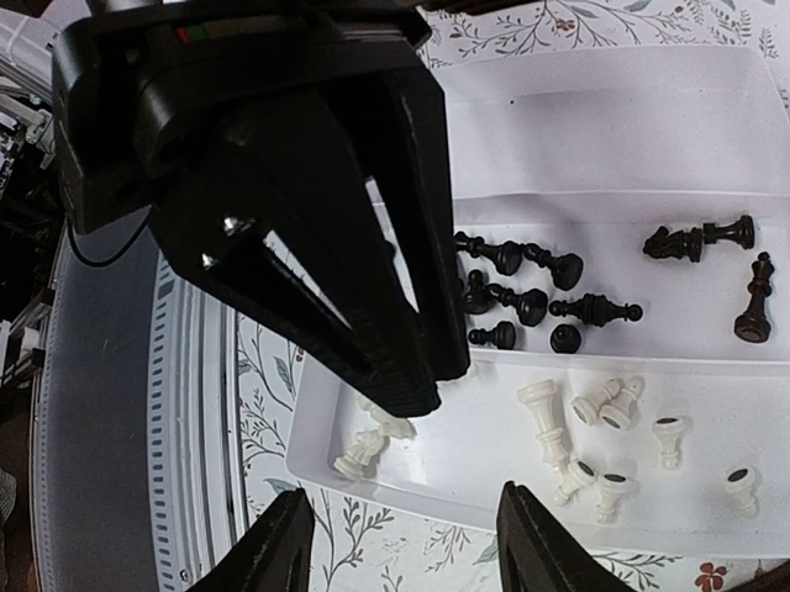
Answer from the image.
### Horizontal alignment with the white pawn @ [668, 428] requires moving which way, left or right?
right

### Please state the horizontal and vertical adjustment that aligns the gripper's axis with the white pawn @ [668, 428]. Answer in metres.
right by 0.122 m, down by 0.035 m

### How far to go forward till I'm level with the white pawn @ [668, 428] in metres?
0.053 m

